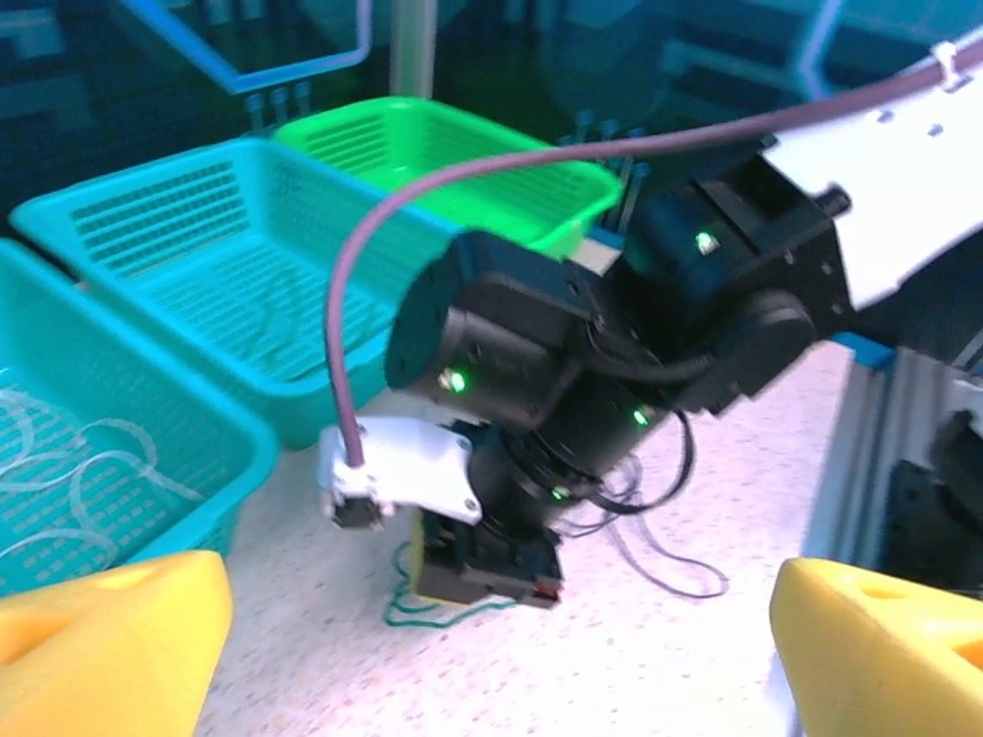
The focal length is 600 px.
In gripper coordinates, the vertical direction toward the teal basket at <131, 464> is down.
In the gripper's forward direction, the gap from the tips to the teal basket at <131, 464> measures 287 millimeters.
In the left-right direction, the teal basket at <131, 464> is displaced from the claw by 274 millimeters left.
